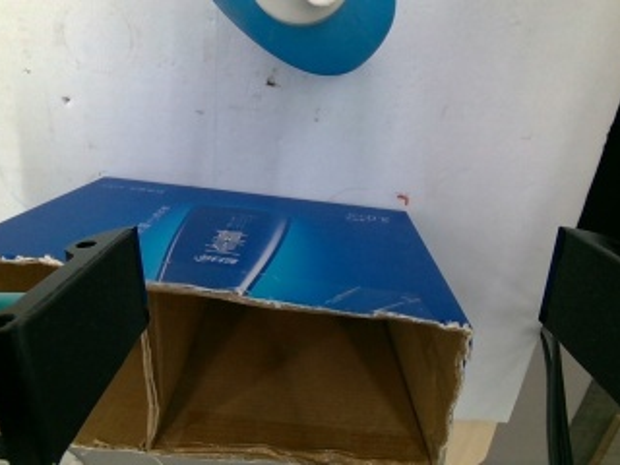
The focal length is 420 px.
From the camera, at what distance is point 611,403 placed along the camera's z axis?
1277mm

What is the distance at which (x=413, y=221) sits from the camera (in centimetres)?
34.6

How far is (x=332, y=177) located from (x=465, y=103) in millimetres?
113

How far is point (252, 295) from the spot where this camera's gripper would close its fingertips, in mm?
83

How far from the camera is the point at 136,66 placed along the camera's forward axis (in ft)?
0.999

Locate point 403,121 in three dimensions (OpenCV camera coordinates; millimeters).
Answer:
(71, -84, 318)

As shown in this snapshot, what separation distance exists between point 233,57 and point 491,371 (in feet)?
1.168

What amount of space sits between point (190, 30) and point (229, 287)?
8.14 inches

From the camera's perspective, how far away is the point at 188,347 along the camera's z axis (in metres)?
0.291

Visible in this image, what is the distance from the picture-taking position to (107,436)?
0.721ft

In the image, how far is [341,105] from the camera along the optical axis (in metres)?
0.314

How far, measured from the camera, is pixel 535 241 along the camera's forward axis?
35.1 cm

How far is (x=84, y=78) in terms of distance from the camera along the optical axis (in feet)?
1.008

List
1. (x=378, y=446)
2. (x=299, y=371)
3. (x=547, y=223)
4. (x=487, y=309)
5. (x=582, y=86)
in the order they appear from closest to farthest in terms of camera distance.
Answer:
(x=378, y=446), (x=299, y=371), (x=582, y=86), (x=547, y=223), (x=487, y=309)

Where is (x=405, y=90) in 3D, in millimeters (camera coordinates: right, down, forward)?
(71, -105, 310)

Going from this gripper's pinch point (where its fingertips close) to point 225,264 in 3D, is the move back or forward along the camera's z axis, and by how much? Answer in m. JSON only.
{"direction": "forward", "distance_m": 0.097}

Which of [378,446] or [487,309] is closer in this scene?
[378,446]

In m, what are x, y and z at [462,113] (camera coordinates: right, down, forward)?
(0.114, -0.089, 0.315)

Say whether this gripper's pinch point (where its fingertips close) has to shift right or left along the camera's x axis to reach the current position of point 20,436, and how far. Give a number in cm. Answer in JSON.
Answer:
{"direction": "left", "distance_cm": 5.3}

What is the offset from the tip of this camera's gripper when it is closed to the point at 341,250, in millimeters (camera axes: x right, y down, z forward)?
(10, 4, 134)

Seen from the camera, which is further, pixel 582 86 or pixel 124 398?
pixel 582 86

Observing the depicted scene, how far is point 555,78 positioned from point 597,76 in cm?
3.1

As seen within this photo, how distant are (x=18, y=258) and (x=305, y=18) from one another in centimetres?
16.6

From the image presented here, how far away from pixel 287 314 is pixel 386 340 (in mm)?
82

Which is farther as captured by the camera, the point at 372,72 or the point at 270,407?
the point at 372,72

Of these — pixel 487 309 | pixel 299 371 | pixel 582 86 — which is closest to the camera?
pixel 299 371

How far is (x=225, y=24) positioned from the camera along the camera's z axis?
0.295 m
